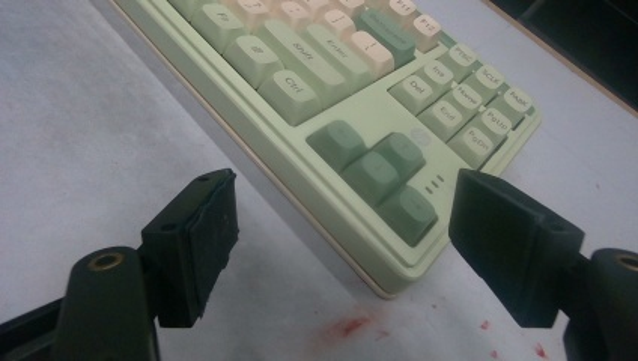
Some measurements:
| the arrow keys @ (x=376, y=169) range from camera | 0.121 m |
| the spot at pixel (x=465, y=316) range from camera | 0.133 m |
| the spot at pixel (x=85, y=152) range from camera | 0.117 m |
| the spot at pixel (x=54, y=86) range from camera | 0.127 m |
